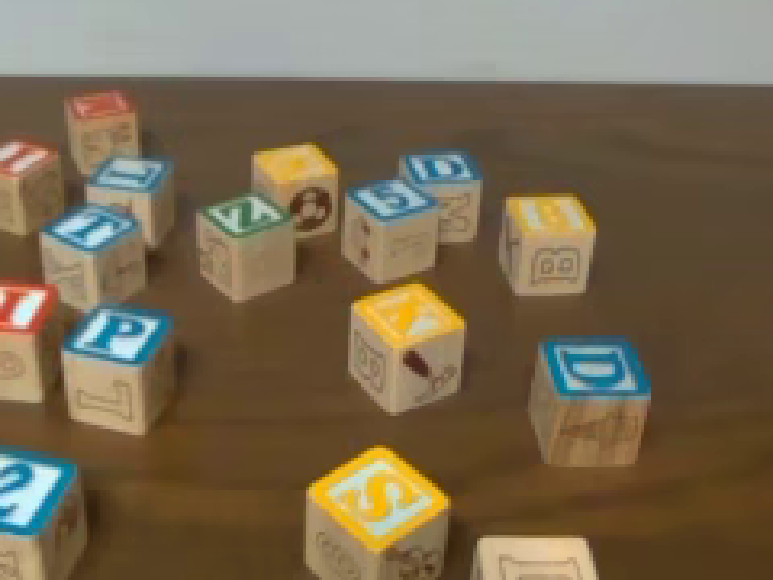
**The green-faced cube @ (243,227) less wide than 6.9 centimetres?**
yes

